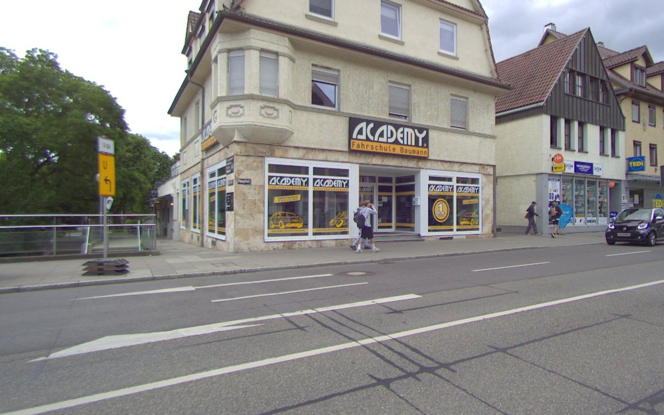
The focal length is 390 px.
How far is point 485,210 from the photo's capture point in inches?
725

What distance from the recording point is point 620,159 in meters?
24.6

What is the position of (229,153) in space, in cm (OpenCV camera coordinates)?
(-336, -173, 1311)

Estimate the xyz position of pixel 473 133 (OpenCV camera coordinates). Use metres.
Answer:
(6.71, -3.33, 18.17)

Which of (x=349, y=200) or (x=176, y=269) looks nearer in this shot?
(x=176, y=269)

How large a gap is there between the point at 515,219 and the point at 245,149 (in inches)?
640

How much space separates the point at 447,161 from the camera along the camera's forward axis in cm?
1730

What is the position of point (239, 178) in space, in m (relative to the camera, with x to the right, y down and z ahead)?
(-3.00, -0.91, 12.91)

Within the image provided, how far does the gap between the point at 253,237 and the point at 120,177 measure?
22.8m

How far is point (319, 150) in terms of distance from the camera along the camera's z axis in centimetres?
1428

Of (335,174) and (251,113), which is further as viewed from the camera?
(335,174)

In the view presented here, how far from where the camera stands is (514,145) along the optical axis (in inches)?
865

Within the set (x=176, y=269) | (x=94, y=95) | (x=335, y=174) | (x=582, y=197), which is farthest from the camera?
(x=94, y=95)

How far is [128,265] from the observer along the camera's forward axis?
988 centimetres

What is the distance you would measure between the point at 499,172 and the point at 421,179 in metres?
8.77

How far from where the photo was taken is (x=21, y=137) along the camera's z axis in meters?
28.0

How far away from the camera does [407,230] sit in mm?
17085

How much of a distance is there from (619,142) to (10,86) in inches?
1658

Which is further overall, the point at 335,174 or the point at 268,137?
the point at 335,174

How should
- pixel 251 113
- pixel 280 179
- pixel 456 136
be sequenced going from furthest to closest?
pixel 456 136 > pixel 280 179 > pixel 251 113

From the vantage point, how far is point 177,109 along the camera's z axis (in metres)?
23.4

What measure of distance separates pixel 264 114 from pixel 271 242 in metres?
4.06

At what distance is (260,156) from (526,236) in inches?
495
